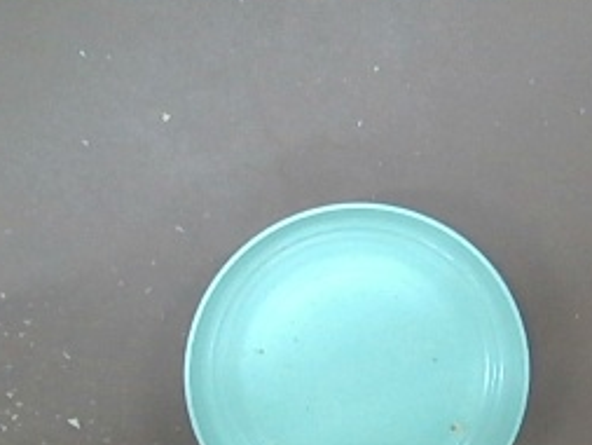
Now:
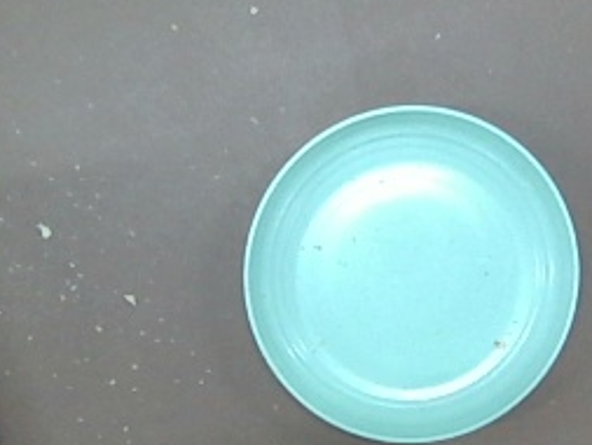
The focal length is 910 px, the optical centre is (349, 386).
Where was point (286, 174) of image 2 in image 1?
[218, 285]
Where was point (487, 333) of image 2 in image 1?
[442, 419]
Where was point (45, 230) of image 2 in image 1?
out of view
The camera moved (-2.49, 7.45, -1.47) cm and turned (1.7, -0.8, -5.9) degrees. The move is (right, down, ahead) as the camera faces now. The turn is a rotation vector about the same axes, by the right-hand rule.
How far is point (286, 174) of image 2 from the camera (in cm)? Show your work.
Match in image 1: (218, 285)
Lens distortion: small
Without the rotation = (218, 285) rotated by (-1.7, 0.8, 5.9) degrees = (241, 300)
Shift in y = 300 − 174 = 126 px
Pixels from centre = 300 − 386 = -86 px
Depth = (focal length × move down − pixels from centre × move ahead) / shift = (910 × 7.45 − (-86) × (-1.47)) / 126 = (6779.5 − 126.42) / 126 = 6653.08 / 126 = 52.8 cm
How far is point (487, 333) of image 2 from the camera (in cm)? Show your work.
Match in image 1: (442, 419)
Lens distortion: small
Without the rotation = (442, 419) rotated by (-1.7, 0.8, 5.9) degrees = (450, 456)
Shift in y = 456 − 333 = 123 px
Pixels from centre = 456 − 386 = 70 px
Depth = (focal length × move down − pixels from centre × move ahead) / shift = (910 × 7.45 − 70 × (-1.47)) / 123 = (6779.5 − (-102.9)) / 123 = 6882.4 / 123 = 56.0 cm
